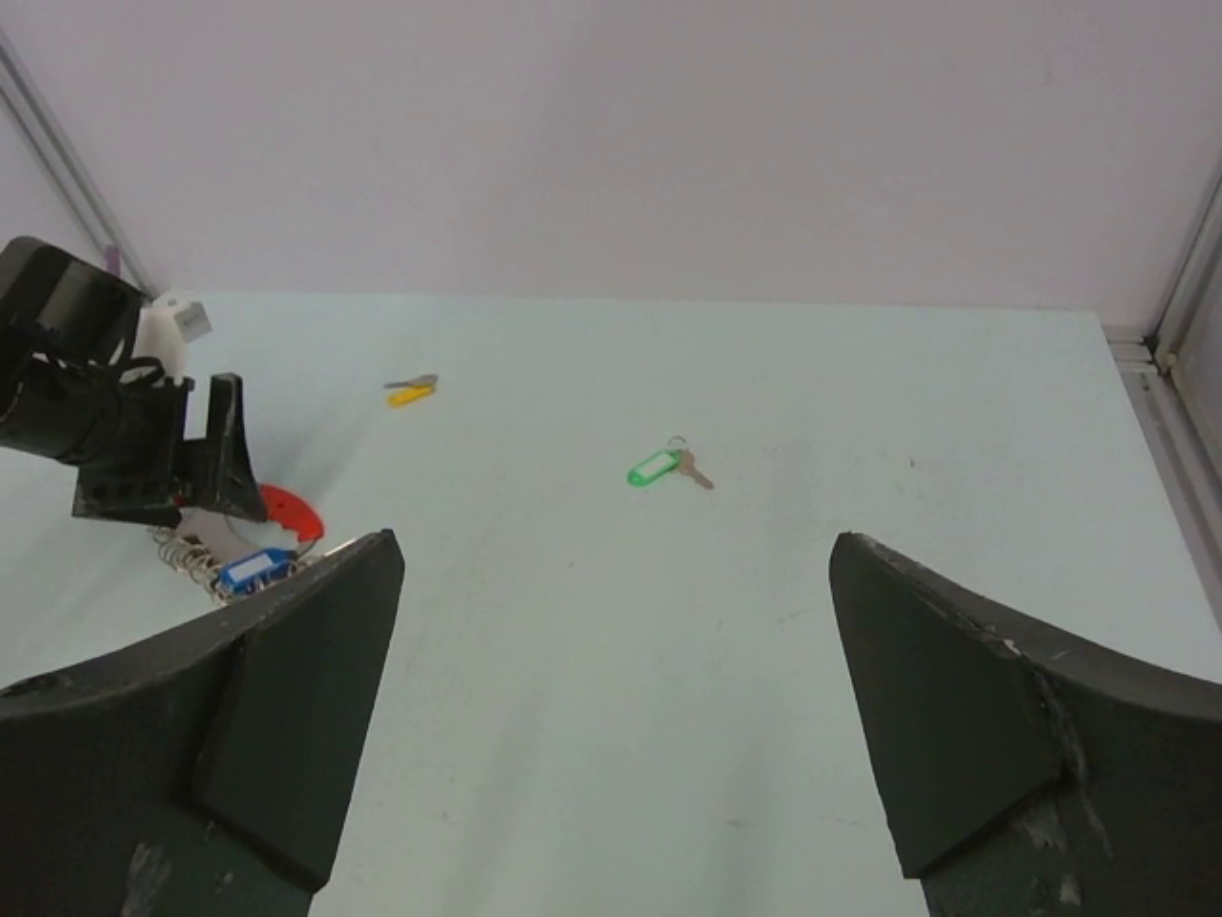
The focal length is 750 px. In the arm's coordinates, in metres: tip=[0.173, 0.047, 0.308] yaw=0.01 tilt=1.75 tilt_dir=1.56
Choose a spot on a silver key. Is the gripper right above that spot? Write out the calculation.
Silver key: pixel (690, 469)
Going straight down, the gripper lands: below the picture
Offset right in the picture ≈ 0.017 m
Offset up in the picture ≈ 0.346 m
Picture right, in the arm's axes = (cos(yaw), sin(yaw)) = (cos(0.01), sin(0.01)) = (1.000, 0.010)
Picture up, in the arm's axes = (-sin(yaw), cos(yaw)) = (-0.010, 1.000)
Move = offset right · picture right + offset up · picture up = 0.017 · (1.000, 0.010) + 0.346 · (-0.010, 1.000) = (0.014, 0.346) m
New position = tip + move = (0.173, 0.047) + (0.014, 0.346) = (0.187, 0.393) m
Distance to move = √(0.014² + 0.346²) = 0.346 m
Lined up (within 0.02 m)? 0.346 ≥ 0.02, so no
